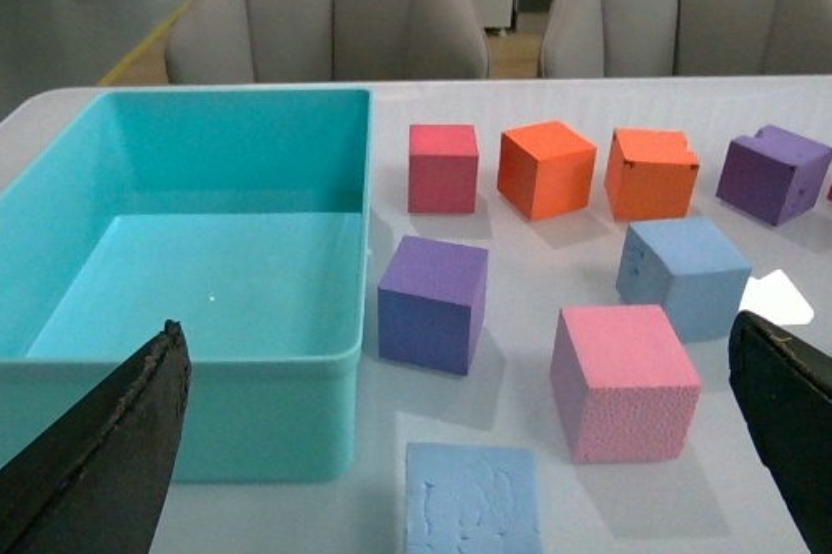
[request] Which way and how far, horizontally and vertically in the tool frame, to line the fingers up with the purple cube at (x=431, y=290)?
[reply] 2.2 cm to the right, 18.8 cm down
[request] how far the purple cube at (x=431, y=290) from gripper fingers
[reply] 30.2 cm
